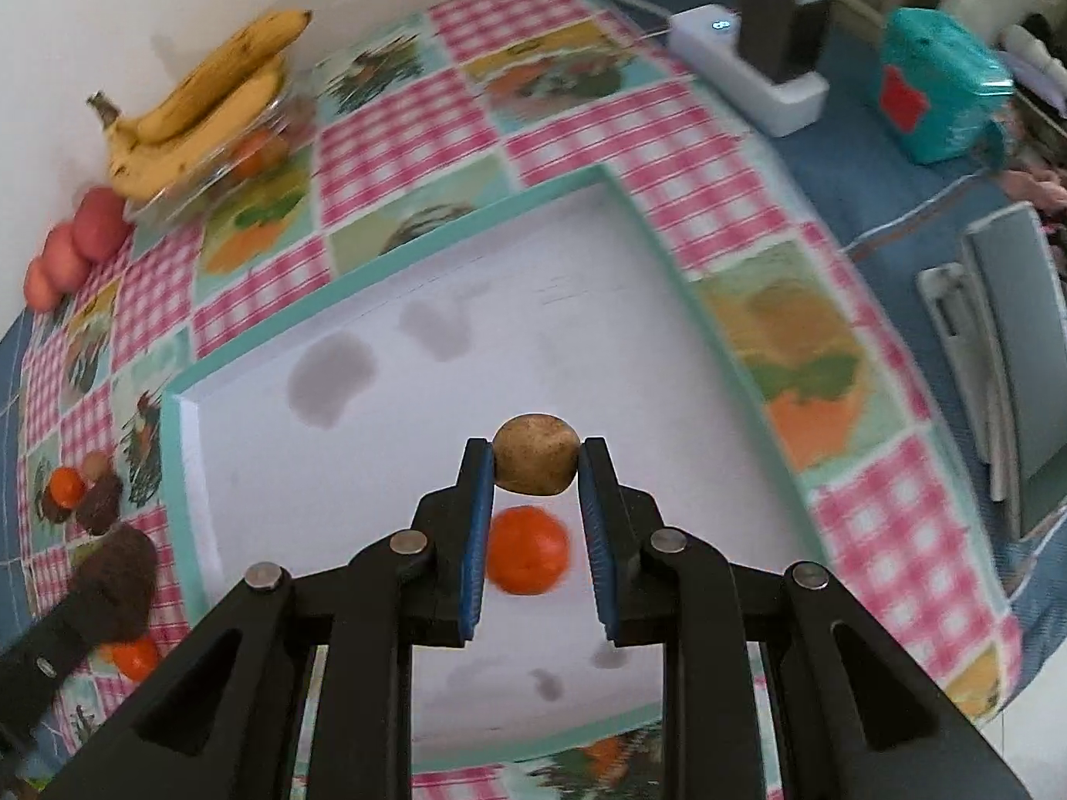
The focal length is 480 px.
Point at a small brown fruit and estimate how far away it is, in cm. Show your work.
Position in the image: (537, 457)
Opposite edges: (536, 413), (536, 496)
Apparent size = 496 - 413 = 83 px
Physical size: about 2.2 cm
Depth = focal length * physical size / apparent size = 480 * 2.2 / 83 = 12.7 cm
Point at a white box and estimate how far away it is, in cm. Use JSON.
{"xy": [728, 67], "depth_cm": 24.2}
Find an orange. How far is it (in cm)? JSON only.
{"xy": [529, 551], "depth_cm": 15.7}
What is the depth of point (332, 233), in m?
0.268
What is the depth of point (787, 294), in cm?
20.6
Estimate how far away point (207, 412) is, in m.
0.243
